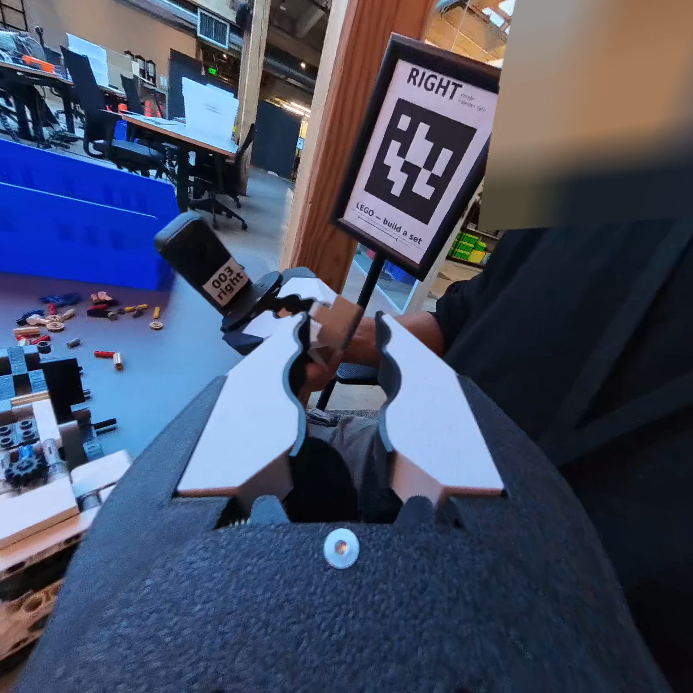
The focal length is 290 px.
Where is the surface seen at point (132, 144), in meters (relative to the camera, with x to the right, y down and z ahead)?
(-1.888, -1.786, 2.567)

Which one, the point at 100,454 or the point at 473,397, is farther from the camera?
the point at 100,454

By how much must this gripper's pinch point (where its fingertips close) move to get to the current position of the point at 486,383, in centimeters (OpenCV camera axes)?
(13.6, 5.0, 12.9)

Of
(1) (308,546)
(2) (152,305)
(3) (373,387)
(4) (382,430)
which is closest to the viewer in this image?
(1) (308,546)

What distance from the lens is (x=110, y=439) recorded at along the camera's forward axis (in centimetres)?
22.0

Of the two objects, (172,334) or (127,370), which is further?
(172,334)

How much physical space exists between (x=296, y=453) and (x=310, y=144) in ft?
2.783

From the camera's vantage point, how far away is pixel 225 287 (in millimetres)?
275

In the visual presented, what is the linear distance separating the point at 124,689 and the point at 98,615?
0.54 inches

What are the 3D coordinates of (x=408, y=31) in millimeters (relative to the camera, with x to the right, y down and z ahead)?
(127, -645, 595)

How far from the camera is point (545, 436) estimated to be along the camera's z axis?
0.225 metres

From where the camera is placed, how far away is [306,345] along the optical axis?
128 millimetres

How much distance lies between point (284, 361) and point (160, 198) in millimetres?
556

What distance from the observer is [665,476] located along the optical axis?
162 millimetres

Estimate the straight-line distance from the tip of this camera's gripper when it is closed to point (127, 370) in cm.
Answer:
24.5

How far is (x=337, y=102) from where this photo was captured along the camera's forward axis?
62.8 cm

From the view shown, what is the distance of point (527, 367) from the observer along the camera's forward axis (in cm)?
25.3

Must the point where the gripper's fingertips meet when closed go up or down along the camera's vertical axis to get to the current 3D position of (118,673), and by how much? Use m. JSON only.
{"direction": "down", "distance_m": 0.057}

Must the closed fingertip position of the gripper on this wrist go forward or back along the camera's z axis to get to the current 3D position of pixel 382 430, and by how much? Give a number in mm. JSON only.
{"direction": "back", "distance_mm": 76}

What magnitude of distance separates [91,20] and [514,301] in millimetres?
7927

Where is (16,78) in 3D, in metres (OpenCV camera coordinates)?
(-3.113, -2.534, 2.745)

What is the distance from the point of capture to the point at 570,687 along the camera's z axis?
0.037 m

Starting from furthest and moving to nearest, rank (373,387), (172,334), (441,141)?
(373,387) > (441,141) > (172,334)

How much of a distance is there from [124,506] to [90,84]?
3640 mm

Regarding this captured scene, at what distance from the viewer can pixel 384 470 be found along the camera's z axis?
7.9cm

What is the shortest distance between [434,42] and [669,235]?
16.852 ft
